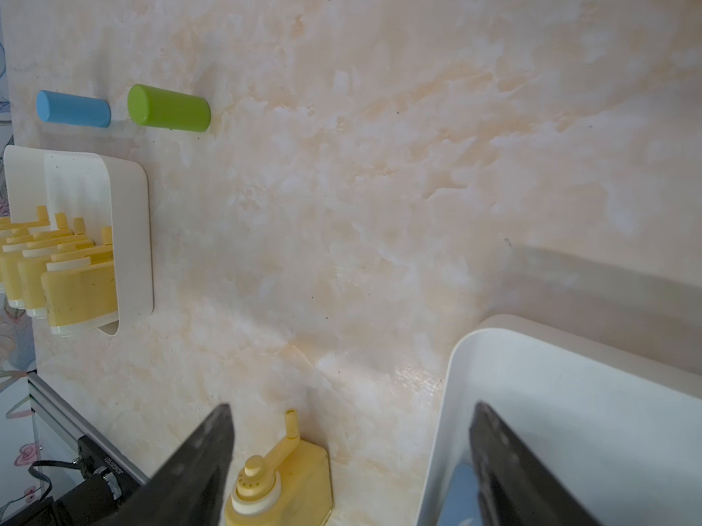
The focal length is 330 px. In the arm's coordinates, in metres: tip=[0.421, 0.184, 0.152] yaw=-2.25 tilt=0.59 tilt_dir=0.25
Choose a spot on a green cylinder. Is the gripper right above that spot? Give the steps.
Green cylinder: pixel (158, 107)
Where the gripper would land: (456, 297)
Error right in the picture ~ -0.225 m
Error up in the picture ~ 0.124 m
Picture right, in the arm's axes = (cos(yaw), sin(yaw)) = (cos(-2.25), sin(-2.25)) = (-0.628, -0.778)
Picture up, in the arm's axes = (-sin(yaw), cos(yaw)) = (0.778, -0.628)
Move = error right * picture right + error up * picture up = -0.225 * (-0.628, -0.778) + 0.124 * (0.778, -0.628) = (0.238, 0.097) m
Goal = tip + move = (0.421, 0.184) + (0.238, 0.097) = (0.659, 0.281) m
Distance to move = sqrt(0.238**2 + 0.097**2) = 0.257 m
Lined up (within 0.02 m)? 0.257 >= 0.02, so no
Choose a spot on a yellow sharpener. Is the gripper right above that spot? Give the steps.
Yellow sharpener: pixel (277, 510)
Where the gripper would land: (456, 297)
Error right in the picture ~ -0.103 m
Error up in the picture ~ -0.142 m
Picture right, in the arm's axes = (cos(yaw), sin(yaw)) = (cos(-2.25), sin(-2.25)) = (-0.628, -0.778)
Picture up, in the arm's axes = (-sin(yaw), cos(yaw)) = (0.778, -0.628)
Move = error right * picture right + error up * picture up = -0.103 * (-0.628, -0.778) + (-0.142) * (0.778, -0.628) = (-0.046, 0.169) m
Goal = tip + move = (0.421, 0.184) + (-0.046, 0.169) = (0.375, 0.353) m
Distance to move = sqrt((-0.046)**2 + 0.169**2) = 0.175 m
Lined up (within 0.02 m)? 0.175 >= 0.02, so no
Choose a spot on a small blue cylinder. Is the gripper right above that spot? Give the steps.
Small blue cylinder: pixel (61, 107)
Where the gripper would land: (456, 297)
Error right in the picture ~ -0.392 m
Error up in the picture ~ 0.141 m
Picture right, in the arm's axes = (cos(yaw), sin(yaw)) = (cos(-2.25), sin(-2.25)) = (-0.628, -0.778)
Picture up, in the arm's axes = (-sin(yaw), cos(yaw)) = (0.778, -0.628)
Move = error right * picture right + error up * picture up = -0.392 * (-0.628, -0.778) + 0.141 * (0.778, -0.628) = (0.356, 0.216) m
Goal = tip + move = (0.421, 0.184) + (0.356, 0.216) = (0.777, 0.400) m
Distance to move = sqrt(0.356**2 + 0.216**2) = 0.416 m
Lined up (within 0.02 m)? 0.416 >= 0.02, so no
